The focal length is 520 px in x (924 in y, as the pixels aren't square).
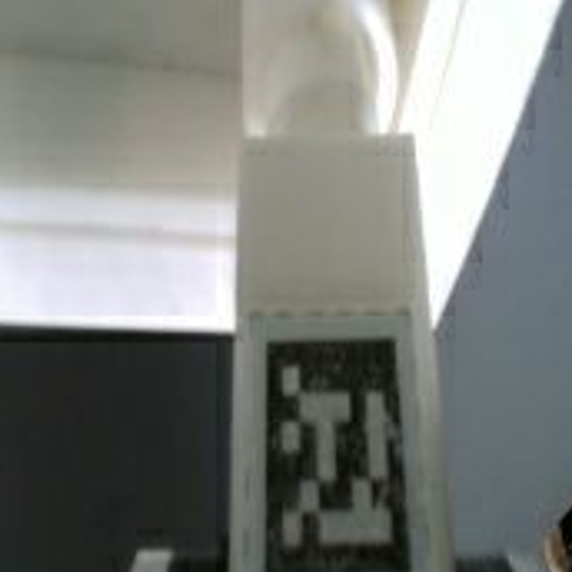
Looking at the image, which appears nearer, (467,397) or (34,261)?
(34,261)

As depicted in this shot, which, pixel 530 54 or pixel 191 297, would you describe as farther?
pixel 191 297

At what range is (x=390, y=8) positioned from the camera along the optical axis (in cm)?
12.5

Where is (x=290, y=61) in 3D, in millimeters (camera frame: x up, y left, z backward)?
(22, -1, -91)

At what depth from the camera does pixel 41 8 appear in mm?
130

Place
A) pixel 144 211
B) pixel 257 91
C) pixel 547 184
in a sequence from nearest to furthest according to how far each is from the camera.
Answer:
pixel 257 91 → pixel 144 211 → pixel 547 184

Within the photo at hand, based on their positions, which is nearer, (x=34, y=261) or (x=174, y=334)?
(x=34, y=261)

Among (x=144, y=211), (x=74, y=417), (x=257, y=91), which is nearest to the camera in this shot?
(x=257, y=91)

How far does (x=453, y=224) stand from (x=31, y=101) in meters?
0.106

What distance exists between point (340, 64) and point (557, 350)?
0.173 m

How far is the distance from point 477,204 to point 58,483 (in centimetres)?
19.2

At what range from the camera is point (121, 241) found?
0.424ft

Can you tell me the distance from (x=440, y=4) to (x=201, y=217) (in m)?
0.061

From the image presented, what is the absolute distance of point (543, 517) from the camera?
29.9 centimetres

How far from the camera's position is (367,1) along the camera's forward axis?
0.305 feet

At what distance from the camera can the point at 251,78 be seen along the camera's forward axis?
0.096 m

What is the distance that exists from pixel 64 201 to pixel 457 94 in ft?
0.295

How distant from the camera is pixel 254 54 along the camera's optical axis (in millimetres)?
96

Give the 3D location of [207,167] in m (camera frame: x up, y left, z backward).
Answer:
(0.016, 0.019, -0.130)

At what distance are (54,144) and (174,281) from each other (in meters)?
0.033

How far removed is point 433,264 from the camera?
0.463ft

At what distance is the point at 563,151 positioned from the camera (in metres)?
0.168

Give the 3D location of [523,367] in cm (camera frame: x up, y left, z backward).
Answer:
(-2.0, -10.2, -22.4)
